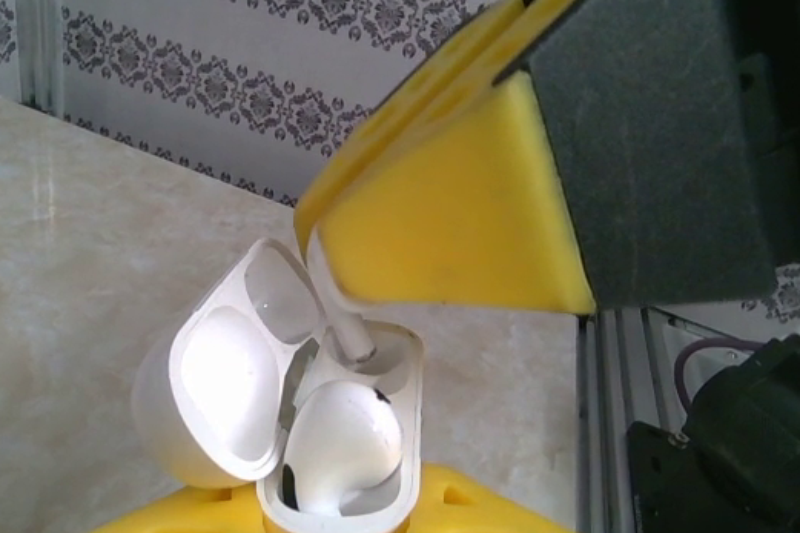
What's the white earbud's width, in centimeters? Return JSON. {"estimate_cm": 1.4}
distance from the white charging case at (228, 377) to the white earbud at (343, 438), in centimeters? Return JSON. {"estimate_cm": 1.9}
